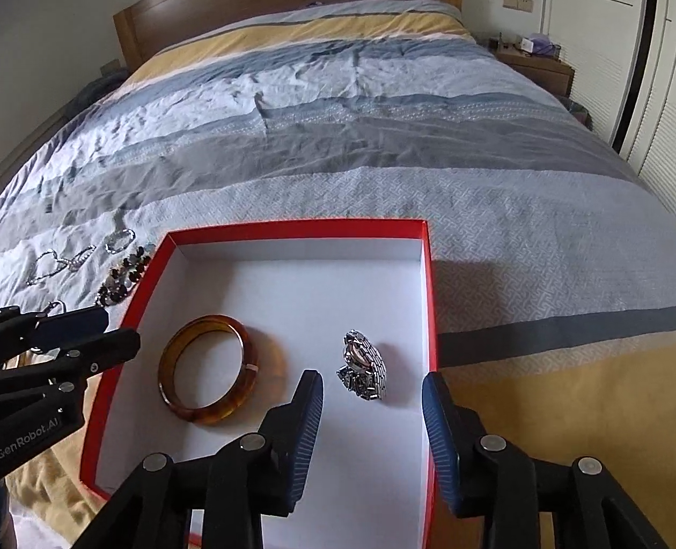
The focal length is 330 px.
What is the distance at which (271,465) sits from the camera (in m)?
0.073

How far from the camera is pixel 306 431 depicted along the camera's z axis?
0.088 m

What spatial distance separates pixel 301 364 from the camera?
0.659 feet

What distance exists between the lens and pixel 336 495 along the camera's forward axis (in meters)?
0.149

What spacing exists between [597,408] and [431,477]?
4.46 inches

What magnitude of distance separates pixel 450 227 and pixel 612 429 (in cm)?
19.2

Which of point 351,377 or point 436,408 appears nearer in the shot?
point 436,408

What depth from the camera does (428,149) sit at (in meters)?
0.335

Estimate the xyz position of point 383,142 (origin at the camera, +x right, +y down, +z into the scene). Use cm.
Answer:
(4.9, -15.1, 35.3)

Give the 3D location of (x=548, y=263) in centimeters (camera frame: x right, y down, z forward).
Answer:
(15.7, -1.1, 21.4)

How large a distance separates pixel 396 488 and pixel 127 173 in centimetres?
55.7

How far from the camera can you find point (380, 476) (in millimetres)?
152

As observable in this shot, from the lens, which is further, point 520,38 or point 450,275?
point 520,38

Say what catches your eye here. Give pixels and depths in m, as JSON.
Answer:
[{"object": "bedside table", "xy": [536, 61], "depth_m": 1.069}]

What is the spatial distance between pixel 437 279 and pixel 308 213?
0.414 feet

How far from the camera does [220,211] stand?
31.0 centimetres

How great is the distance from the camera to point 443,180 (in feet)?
0.956

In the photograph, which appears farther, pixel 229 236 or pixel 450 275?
pixel 229 236
